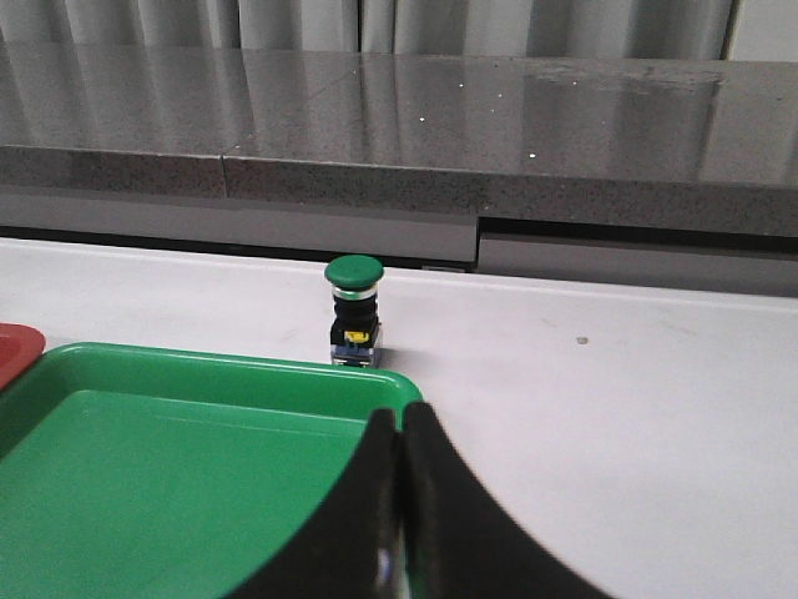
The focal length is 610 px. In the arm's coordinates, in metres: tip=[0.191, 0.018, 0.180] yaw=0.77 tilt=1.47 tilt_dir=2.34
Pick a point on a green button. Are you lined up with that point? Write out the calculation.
Green button: pixel (355, 271)
Going straight down, the gripper lands: below the picture
Offset right in the picture ≈ -0.030 m
Offset up in the picture ≈ 0.266 m
Picture right, in the arm's axes = (cos(yaw), sin(yaw)) = (cos(0.77), sin(0.77)) = (0.718, 0.696)
Picture up, in the arm's axes = (-sin(yaw), cos(yaw)) = (-0.696, 0.718)
Move = offset right × picture right + offset up × picture up = -0.030 × (0.718, 0.696) + 0.266 × (-0.696, 0.718) = (-0.207, 0.170) m
Goal = tip + move = (0.191, 0.018) + (-0.207, 0.170) = (-0.016, 0.188) m
Length of the move = √((-0.207)² + 0.170²) = 0.268 m
Lined up (within 0.02 m)? 0.268 ≥ 0.02, so no
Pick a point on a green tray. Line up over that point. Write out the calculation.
Green tray: pixel (162, 471)
Going straight down, the gripper lands: below the picture
Offset right in the picture ≈ -0.134 m
Offset up in the picture ≈ 0.172 m
Picture right, in the arm's axes = (cos(yaw), sin(yaw)) = (cos(0.77), sin(0.77)) = (0.718, 0.696)
Picture up, in the arm's axes = (-sin(yaw), cos(yaw)) = (-0.696, 0.718)
Move = offset right × picture right + offset up × picture up = -0.134 × (0.718, 0.696) + 0.172 × (-0.696, 0.718) = (-0.216, 0.030) m
Goal = tip + move = (0.191, 0.018) + (-0.216, 0.030) = (-0.025, 0.048) m
Length of the move = √((-0.216)² + 0.030²) = 0.218 m
Lined up to begin with (within 0.02 m)? 0.218 ≥ 0.02, so no
